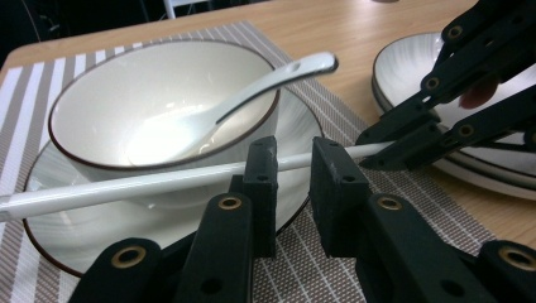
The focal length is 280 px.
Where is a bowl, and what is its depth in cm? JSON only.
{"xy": [172, 78], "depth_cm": 18.6}
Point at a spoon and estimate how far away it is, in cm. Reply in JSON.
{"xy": [190, 129], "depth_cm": 17.1}
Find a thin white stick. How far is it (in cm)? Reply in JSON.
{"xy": [27, 205], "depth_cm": 8.3}
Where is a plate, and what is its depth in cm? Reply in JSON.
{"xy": [71, 234], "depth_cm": 14.7}
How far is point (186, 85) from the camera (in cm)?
18.9
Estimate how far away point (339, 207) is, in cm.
7.0
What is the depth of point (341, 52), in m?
0.325
